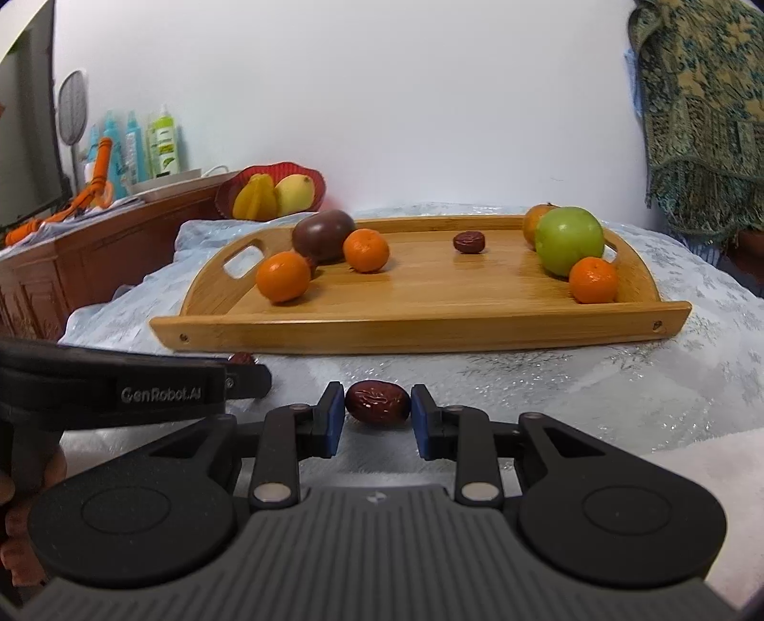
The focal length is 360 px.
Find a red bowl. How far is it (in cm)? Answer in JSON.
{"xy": [229, 188], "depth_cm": 65.1}
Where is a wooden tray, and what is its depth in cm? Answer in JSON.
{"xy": [436, 298], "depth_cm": 25.6}
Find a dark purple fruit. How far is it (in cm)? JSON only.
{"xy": [375, 401], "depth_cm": 13.9}
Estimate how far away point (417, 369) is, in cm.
19.8
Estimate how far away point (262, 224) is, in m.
0.53
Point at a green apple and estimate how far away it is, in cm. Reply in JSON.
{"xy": [568, 233], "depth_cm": 24.0}
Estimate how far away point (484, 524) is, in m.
0.05
